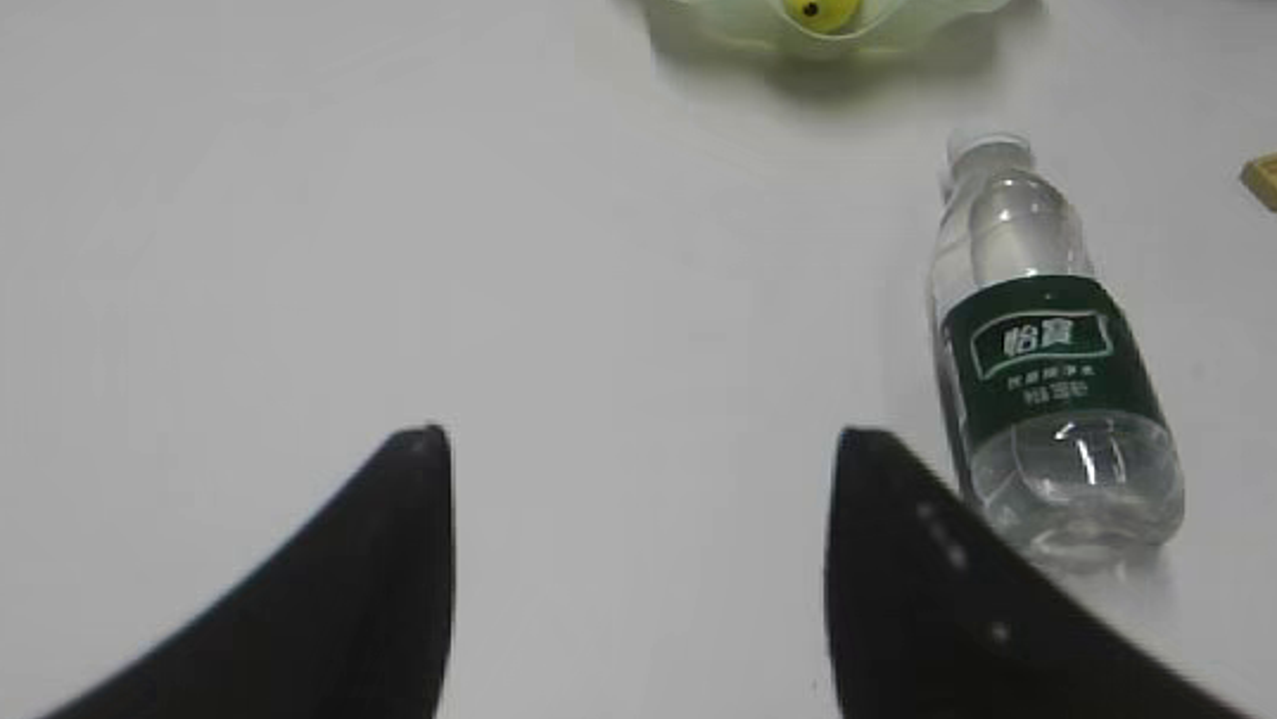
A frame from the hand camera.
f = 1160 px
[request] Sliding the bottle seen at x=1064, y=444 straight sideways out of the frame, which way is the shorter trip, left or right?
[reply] right
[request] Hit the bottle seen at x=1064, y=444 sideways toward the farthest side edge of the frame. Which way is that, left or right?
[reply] left
